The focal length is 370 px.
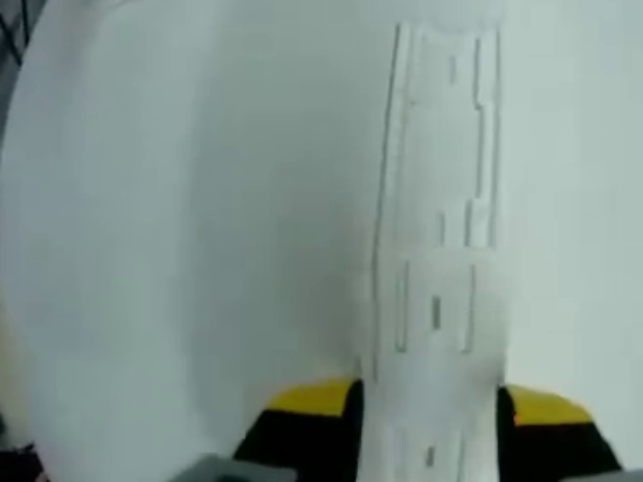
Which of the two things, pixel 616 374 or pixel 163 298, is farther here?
pixel 163 298

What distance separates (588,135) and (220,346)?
0.164 m

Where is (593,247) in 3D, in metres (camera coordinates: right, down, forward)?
(0.094, 0.004, 0.101)

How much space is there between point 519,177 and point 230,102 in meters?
0.115

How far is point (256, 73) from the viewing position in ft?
0.444

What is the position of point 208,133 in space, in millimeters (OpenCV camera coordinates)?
(-49, -42, 141)

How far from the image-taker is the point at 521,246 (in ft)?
0.357

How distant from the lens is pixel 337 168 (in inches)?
4.97

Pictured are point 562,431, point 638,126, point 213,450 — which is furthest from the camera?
point 213,450

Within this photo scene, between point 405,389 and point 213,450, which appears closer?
point 405,389

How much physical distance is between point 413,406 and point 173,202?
0.124 meters

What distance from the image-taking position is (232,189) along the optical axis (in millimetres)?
138

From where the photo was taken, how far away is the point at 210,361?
14.4cm

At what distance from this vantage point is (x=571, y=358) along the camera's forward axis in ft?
0.342

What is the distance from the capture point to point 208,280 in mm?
142

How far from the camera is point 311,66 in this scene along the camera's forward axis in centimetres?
12.9

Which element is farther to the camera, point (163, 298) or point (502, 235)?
point (163, 298)

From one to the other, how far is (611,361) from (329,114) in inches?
5.63

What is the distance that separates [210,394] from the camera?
14.5 centimetres

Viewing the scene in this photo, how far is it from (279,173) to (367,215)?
0.120ft

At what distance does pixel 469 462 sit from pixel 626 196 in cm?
12.1

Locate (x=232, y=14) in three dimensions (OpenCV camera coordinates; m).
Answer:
(-0.048, -0.099, 0.140)

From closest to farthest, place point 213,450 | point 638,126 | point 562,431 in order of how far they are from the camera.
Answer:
point 562,431 < point 638,126 < point 213,450
